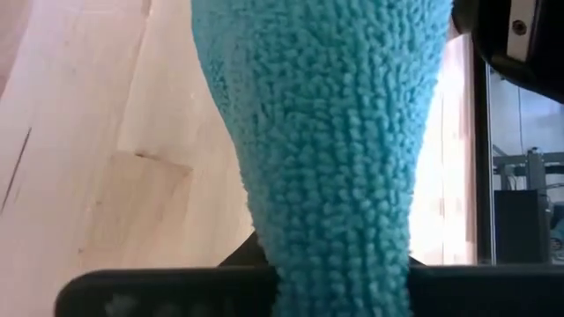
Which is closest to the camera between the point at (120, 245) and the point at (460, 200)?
the point at (120, 245)
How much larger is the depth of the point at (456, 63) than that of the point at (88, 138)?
31.5 centimetres
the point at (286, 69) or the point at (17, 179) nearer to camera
the point at (286, 69)
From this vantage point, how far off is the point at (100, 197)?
13.8 centimetres
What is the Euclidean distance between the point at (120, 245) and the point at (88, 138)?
5.5 centimetres
